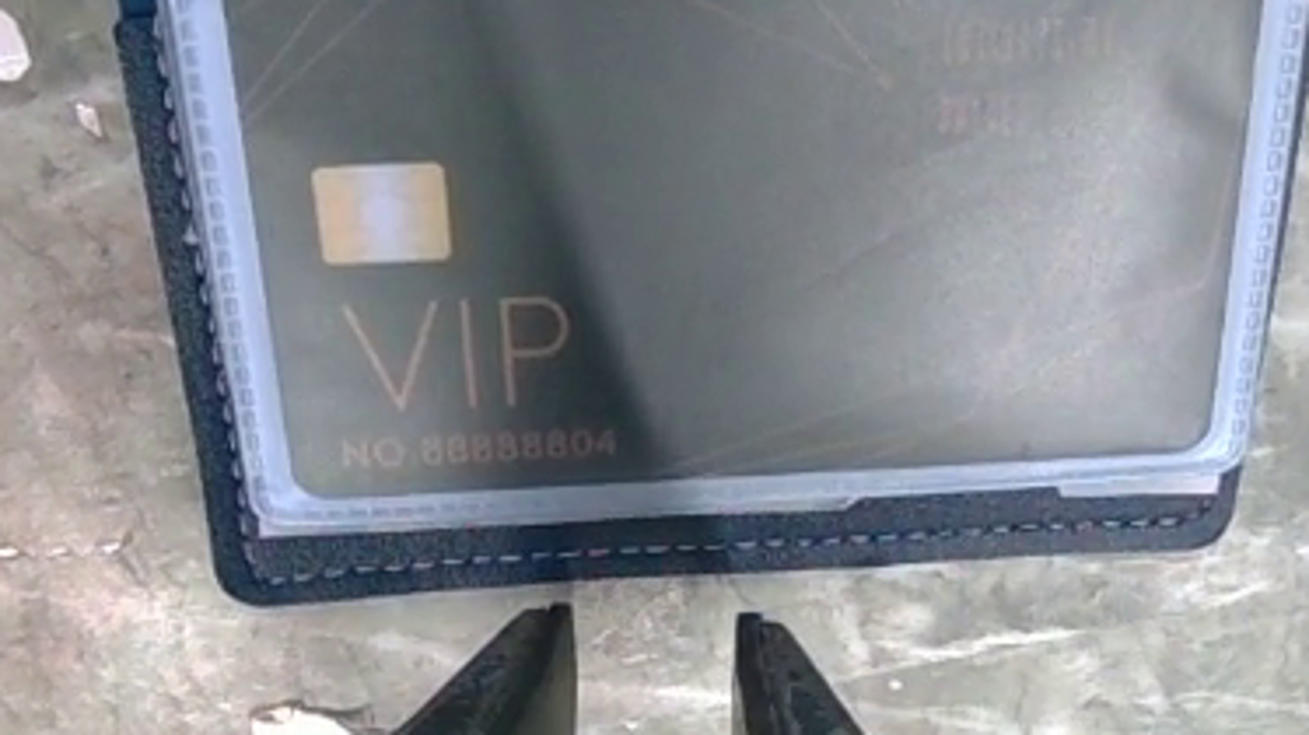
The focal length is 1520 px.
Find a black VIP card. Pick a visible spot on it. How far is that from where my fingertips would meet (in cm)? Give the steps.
Where the fingertips would meet: at (651, 652), depth ≈ 14.9 cm
Black VIP card: at (743, 141), depth ≈ 12.8 cm
Forward = object depth − fingertip depth = 12.8 − 14.9 = -2.1 cm
Right of the fingertips ≈ 0.9 cm
Down from the fingertips ≈ -4.6 cm
Total distance = √(forward² + right² + down²) = √((-2.1)² + 0.9² + (-4.6)²) = 5.1 cm
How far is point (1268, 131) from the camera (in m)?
0.132
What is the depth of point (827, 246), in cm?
13.2
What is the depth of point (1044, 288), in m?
0.136
